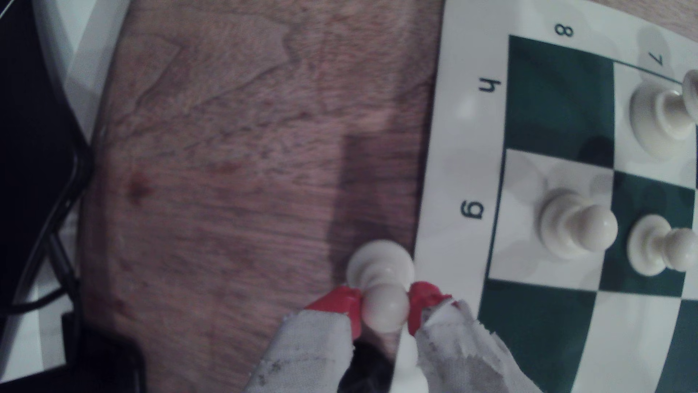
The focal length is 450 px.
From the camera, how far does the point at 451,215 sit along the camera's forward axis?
0.418ft

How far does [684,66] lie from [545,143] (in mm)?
72

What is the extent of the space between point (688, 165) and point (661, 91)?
0.030m

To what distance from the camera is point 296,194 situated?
136mm

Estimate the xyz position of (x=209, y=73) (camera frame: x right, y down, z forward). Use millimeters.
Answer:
(-55, -46, 143)

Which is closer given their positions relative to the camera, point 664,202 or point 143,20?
point 664,202

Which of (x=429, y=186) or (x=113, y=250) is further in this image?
(x=113, y=250)

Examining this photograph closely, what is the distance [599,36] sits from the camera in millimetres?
120

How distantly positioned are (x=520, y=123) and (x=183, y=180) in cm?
11.1

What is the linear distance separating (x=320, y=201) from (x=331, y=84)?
0.036 m

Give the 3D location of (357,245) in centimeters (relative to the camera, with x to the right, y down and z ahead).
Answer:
(-0.3, 1.2, 13.3)

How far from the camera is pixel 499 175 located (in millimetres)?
125

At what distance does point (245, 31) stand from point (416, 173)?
7.7 centimetres

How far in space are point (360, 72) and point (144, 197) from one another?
8.9 cm

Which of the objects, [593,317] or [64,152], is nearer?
[593,317]

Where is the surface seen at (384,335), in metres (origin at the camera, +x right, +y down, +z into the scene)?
(0.005, 0.039, 0.130)

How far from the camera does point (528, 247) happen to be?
0.405 ft

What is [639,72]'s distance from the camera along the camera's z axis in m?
0.117

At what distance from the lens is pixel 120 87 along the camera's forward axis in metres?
0.151

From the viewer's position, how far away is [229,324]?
5.47 inches

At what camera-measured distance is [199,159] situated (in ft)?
0.467
